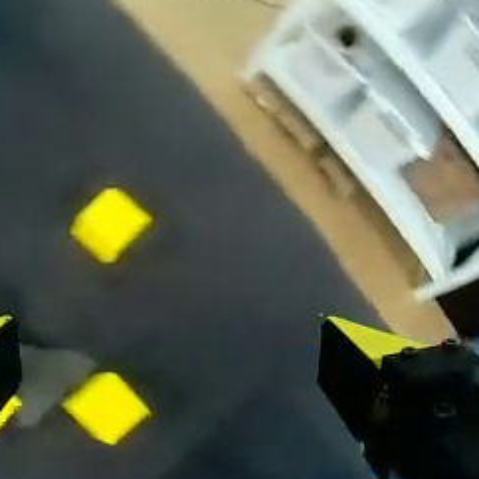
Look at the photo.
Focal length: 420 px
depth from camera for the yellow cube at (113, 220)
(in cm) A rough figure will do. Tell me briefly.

The yellow cube at (113, 220) has a depth from the camera of 25 centimeters.

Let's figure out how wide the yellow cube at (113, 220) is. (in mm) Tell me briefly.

To fit around the yellow cube at (113, 220), the fingers should spread 44 millimeters.

